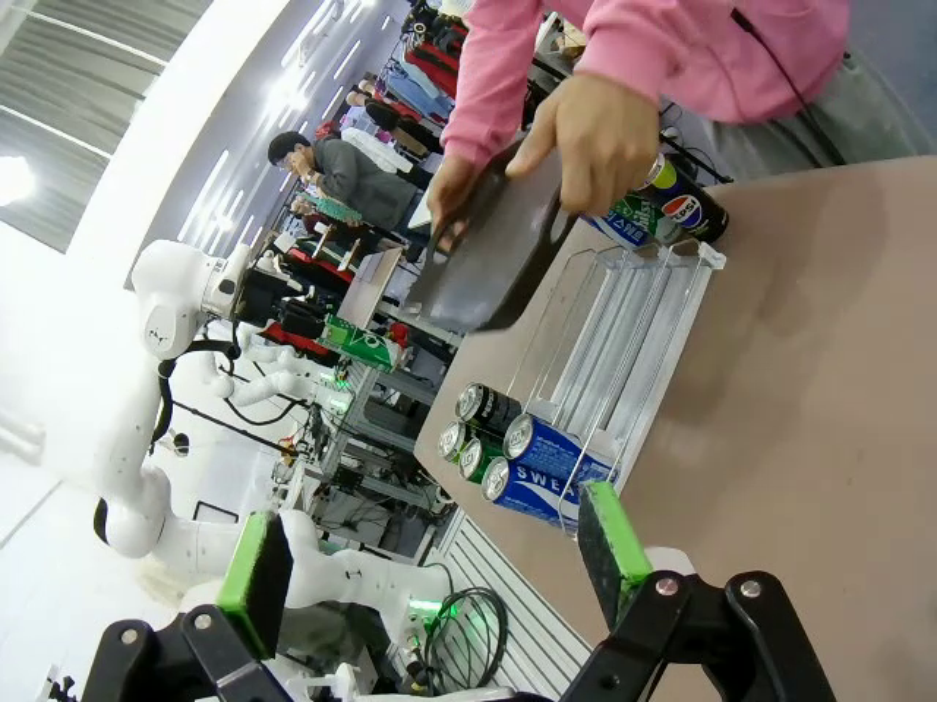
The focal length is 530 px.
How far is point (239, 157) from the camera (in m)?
4.87
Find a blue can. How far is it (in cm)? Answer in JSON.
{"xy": [519, 489], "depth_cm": 55.4}
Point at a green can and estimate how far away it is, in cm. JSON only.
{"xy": [479, 452], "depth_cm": 62.9}
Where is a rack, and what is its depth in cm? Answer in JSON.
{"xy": [630, 307], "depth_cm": 71.2}
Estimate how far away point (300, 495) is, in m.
2.89
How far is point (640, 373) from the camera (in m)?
0.64
